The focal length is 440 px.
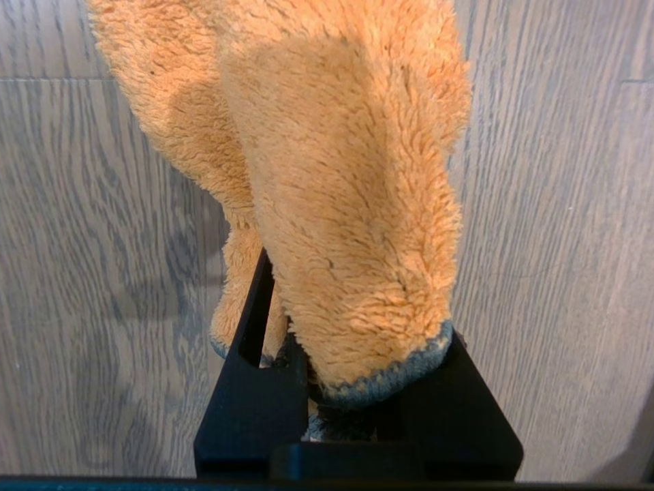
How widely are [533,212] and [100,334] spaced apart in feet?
0.977

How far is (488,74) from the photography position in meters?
0.255

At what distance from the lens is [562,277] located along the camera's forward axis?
31.2 centimetres

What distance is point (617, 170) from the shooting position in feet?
0.942

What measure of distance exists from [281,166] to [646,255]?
0.323m

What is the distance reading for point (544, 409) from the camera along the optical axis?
0.356 m

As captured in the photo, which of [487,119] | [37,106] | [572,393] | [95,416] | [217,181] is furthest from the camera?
[572,393]

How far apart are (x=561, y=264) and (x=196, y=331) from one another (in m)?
0.255

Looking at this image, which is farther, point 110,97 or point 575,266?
point 575,266

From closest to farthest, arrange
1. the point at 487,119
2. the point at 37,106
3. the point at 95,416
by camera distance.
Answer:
the point at 37,106 → the point at 487,119 → the point at 95,416

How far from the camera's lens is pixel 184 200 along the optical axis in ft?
0.860

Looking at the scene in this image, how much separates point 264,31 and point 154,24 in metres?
0.033

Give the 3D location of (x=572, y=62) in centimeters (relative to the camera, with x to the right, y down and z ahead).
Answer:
(14.1, -10.6, 25.9)

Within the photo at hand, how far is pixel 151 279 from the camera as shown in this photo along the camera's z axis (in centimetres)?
27.6

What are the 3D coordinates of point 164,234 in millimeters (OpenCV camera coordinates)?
(-103, -7, 267)

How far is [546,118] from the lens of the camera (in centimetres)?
26.9

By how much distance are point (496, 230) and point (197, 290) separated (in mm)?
201

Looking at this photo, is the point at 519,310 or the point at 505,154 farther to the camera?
the point at 519,310

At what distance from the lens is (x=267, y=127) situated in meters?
0.088

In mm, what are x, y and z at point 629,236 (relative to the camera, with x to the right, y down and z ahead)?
(204, -6, 306)

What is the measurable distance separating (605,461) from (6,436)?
48.5 cm

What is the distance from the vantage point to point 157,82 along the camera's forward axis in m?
0.104

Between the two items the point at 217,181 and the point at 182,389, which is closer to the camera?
the point at 217,181
